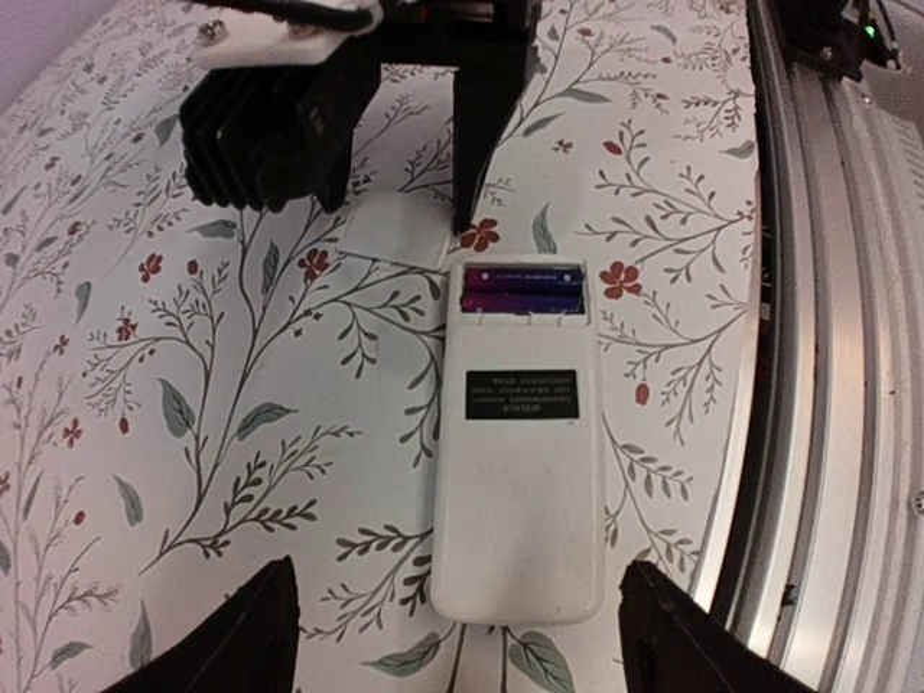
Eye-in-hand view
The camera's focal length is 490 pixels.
What is the purple battery near 482,280's position relative to the fingertips, in the tool frame? I need it in centimeters. Use signs: + is right and down and forward. Answer: [+0.9, -2.8, +11.3]
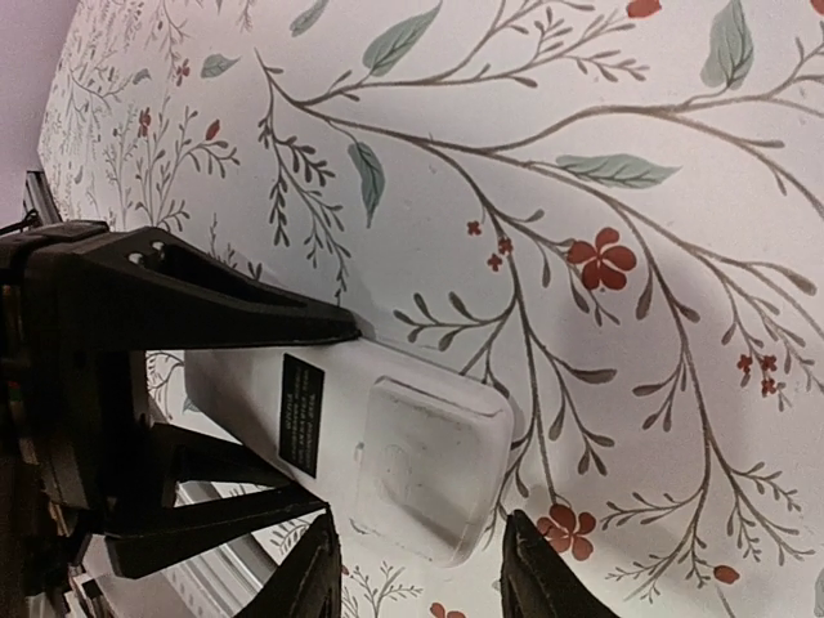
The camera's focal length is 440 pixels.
What is the black label's position relative to the fingertips, in the tool frame? I need it in centimeters. Positive means right and down and forward. Answer: [-3.4, -1.1, +4.0]
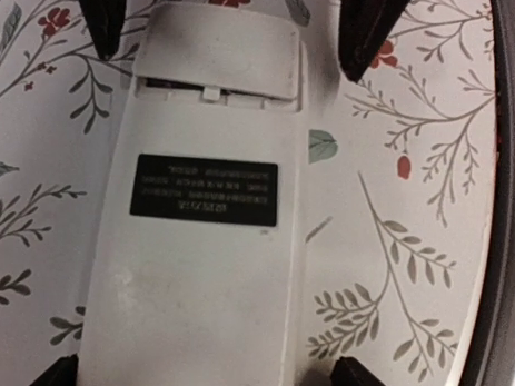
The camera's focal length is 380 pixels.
What is the black label's position relative to the fingertips, in the tool frame? I need it in centimeters. Count right and down and forward as positive. Answer: [-0.8, -4.6, +2.4]
